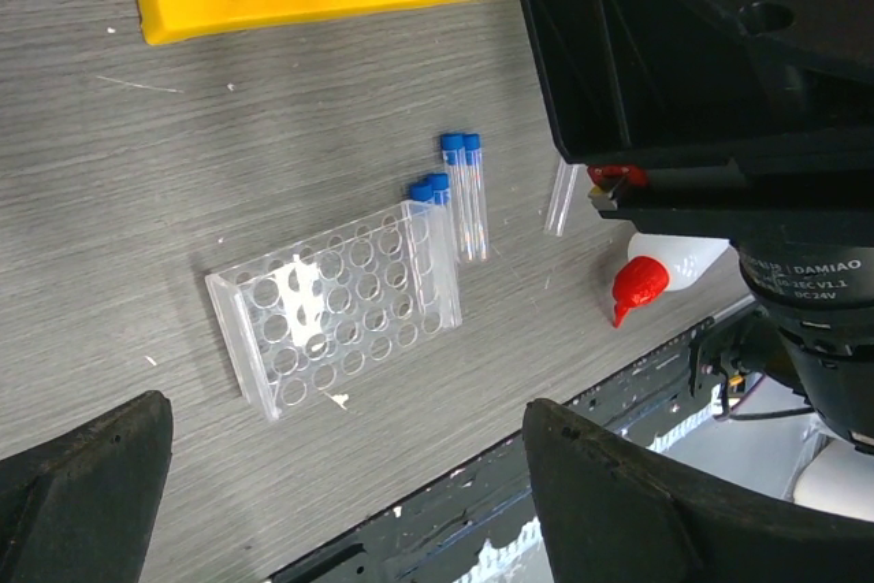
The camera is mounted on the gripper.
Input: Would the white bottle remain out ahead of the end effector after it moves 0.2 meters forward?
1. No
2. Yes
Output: 2
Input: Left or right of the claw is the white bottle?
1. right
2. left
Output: 1
